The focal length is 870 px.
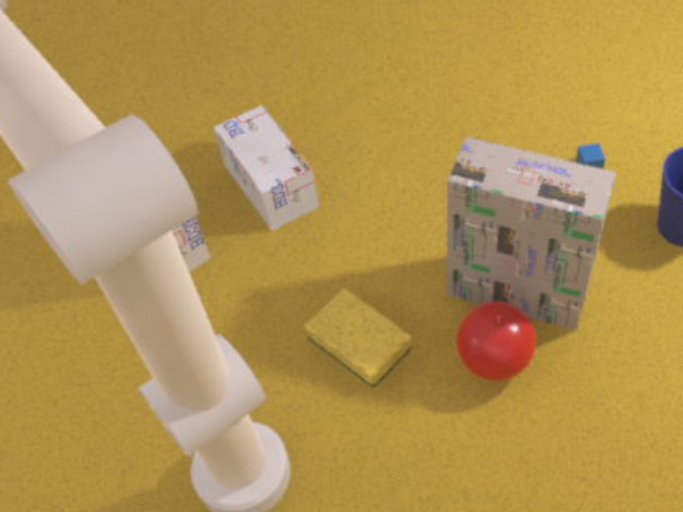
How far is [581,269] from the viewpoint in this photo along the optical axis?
845 mm

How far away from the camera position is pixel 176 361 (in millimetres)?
631

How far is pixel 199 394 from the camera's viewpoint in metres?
0.677

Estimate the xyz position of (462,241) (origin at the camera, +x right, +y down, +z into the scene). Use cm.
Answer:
(12.5, -1.5, 88.6)

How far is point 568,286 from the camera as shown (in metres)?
0.877

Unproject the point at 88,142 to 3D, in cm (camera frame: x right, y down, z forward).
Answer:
(-13.9, -6.3, 50.5)

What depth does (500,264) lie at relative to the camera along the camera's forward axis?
89.2 centimetres

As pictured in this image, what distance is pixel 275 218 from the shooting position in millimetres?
1045

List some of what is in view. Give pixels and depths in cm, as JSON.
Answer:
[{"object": "box", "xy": [267, 168], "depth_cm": 102.2}]

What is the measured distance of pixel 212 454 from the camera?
77.0cm

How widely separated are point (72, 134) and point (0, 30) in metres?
0.162

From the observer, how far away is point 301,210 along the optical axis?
1060 millimetres
